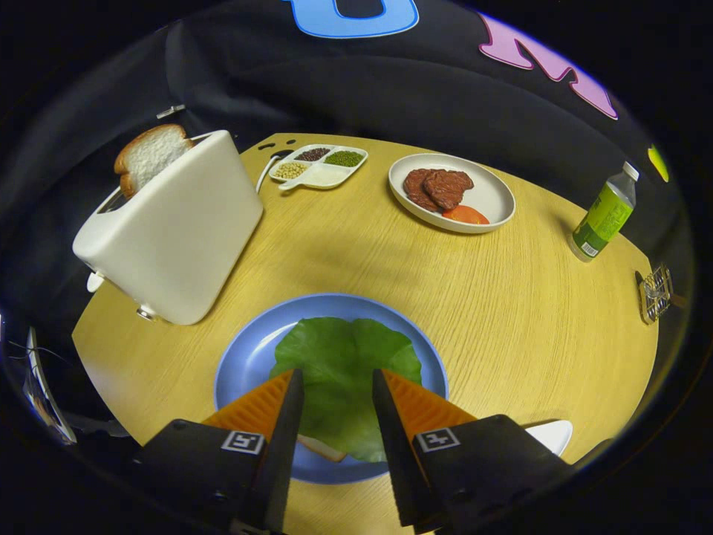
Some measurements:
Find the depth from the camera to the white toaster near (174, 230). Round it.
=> 7 in
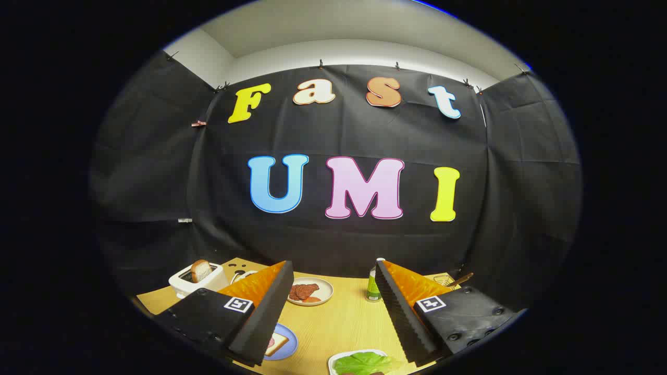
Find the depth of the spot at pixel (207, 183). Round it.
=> 34 in
